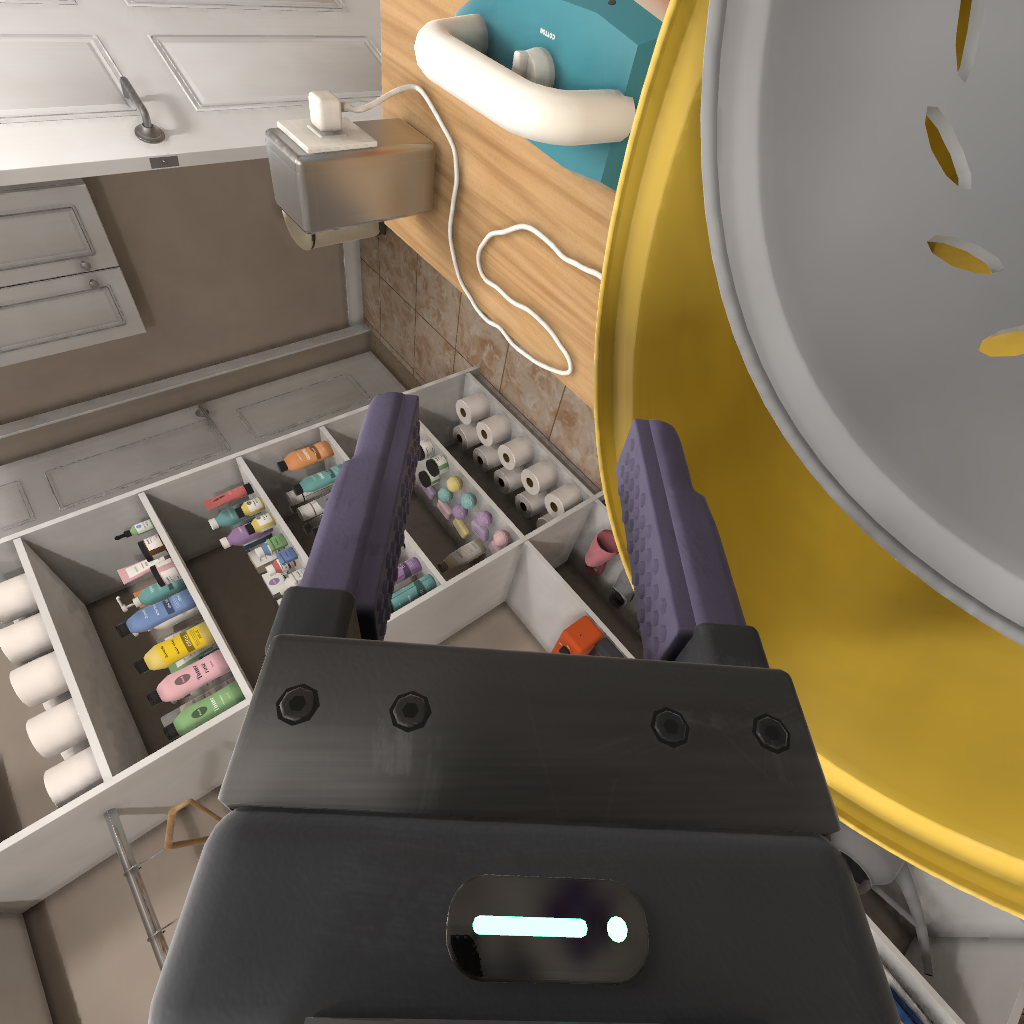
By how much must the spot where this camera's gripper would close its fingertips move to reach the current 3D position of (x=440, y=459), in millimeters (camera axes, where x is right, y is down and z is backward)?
(-265, -174, -1876)

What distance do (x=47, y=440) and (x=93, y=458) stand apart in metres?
0.190

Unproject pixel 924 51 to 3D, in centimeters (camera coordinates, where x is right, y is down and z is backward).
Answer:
(9.4, -10.4, -12.4)

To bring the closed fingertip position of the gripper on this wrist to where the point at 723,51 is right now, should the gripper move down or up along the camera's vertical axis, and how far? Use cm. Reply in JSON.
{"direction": "up", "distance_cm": 7.8}

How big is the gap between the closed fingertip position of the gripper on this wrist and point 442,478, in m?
2.008

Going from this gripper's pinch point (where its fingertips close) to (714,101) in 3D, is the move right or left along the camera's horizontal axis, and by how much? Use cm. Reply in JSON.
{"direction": "right", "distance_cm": 4.1}

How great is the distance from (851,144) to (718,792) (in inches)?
5.68

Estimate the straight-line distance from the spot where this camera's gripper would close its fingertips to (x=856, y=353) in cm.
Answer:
8.4

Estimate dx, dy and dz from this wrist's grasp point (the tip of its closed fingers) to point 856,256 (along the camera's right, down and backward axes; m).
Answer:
(0.082, -0.044, -0.004)

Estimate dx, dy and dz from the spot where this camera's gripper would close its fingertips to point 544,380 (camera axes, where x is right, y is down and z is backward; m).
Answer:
(0.119, -0.475, -1.918)

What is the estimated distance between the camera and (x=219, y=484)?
6.147 ft

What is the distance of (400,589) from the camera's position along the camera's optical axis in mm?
1679

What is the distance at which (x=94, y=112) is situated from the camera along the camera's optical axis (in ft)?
4.016

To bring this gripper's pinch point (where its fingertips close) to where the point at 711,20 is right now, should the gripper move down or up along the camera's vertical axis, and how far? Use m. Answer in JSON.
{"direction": "up", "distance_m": 0.081}

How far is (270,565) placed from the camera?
5.770 ft

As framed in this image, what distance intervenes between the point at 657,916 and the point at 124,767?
1.734 metres

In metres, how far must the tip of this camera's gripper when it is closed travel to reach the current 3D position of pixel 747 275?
0.066

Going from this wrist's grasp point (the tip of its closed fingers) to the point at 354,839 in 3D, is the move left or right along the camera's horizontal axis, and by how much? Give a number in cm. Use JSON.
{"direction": "left", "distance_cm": 1.8}

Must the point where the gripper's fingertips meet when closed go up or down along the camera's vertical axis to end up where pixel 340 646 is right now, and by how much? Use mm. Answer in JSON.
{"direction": "down", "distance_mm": 35}

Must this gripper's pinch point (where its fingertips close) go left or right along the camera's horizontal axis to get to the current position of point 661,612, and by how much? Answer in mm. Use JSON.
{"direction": "right", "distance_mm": 23}
